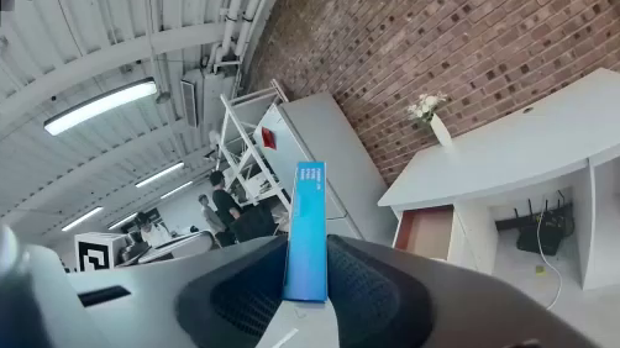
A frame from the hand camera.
Operator: What width must the gripper clear to close on the box at [310, 228]?
a. 10 mm
b. 22 mm
Robot: b
Operator: Looking at this photo, what's the depth of the box at [310, 228]?
a. 106 mm
b. 59 mm
Robot: a
